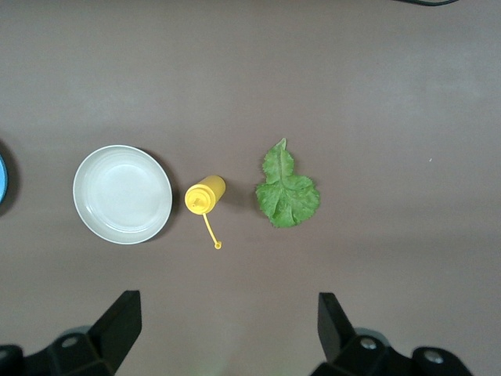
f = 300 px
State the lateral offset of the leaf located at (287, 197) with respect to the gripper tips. Around 82 mm right.
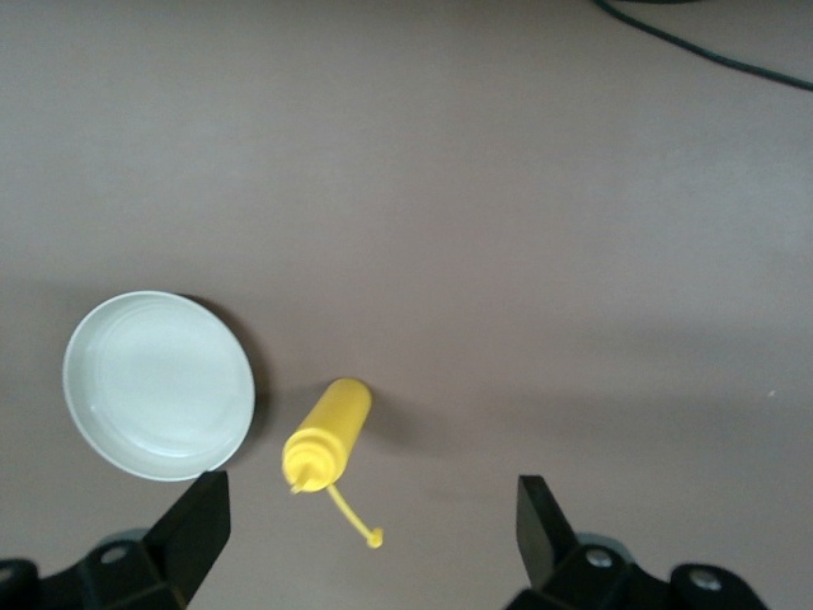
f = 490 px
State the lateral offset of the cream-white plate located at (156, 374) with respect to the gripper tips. Around 248 mm left.
